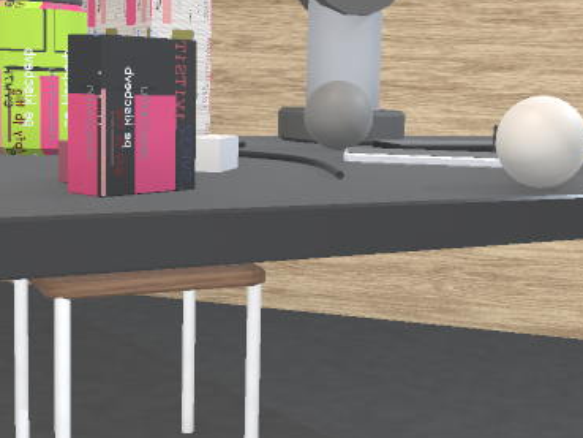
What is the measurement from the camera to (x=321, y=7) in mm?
1092

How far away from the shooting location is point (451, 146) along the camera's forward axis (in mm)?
997

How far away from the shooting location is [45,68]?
821mm

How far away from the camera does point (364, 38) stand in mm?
1090

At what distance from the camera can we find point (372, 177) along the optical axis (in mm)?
730

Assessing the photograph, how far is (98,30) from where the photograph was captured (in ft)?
3.207

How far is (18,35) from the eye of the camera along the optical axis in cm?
81.3

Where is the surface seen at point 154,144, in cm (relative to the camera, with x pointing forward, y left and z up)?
(59.7, 7.8, 4.3)

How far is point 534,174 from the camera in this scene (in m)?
0.672

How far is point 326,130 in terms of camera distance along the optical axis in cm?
96.6
